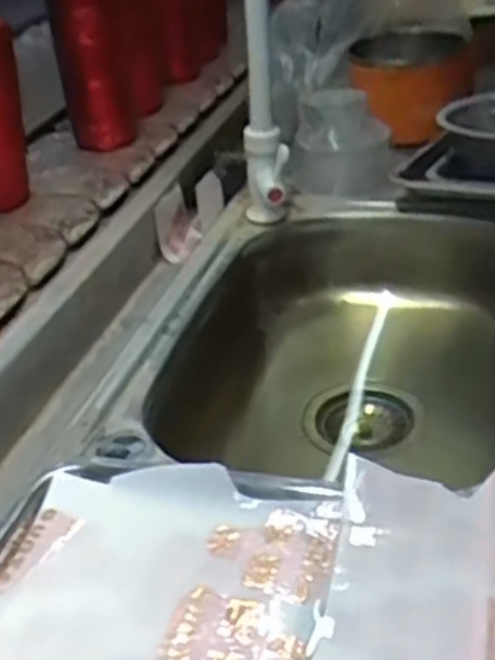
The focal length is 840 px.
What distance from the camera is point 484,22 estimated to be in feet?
5.387

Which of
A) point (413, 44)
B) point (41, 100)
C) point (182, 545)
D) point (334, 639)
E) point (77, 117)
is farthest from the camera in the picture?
point (41, 100)

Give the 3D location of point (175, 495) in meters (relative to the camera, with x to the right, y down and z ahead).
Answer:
(-0.045, 0.104, 0.523)

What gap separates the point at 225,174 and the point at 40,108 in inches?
25.11

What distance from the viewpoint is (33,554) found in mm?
495

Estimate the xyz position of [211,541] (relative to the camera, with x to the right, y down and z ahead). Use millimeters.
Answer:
(-22, 126, 493)

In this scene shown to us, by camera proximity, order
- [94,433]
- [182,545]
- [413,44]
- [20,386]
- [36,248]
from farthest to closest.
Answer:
[413,44]
[36,248]
[20,386]
[94,433]
[182,545]

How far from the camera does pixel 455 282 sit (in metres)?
0.877

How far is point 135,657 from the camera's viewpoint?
424mm

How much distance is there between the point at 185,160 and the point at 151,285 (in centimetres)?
16.9

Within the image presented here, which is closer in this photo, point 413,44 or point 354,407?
point 354,407

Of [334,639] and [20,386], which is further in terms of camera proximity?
[20,386]

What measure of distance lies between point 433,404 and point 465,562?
0.363m

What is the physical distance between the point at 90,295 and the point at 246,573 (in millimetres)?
348

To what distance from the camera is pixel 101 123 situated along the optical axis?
106.2cm

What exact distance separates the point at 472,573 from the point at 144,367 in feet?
1.078

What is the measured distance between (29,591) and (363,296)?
49.4 cm

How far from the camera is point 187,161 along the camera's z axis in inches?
37.76

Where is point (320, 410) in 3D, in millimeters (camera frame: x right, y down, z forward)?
(66, 73, 756)

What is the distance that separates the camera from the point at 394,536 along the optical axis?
47.1 centimetres

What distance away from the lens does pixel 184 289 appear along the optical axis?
2.628ft

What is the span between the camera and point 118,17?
1.084 meters

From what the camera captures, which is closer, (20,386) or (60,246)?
(20,386)
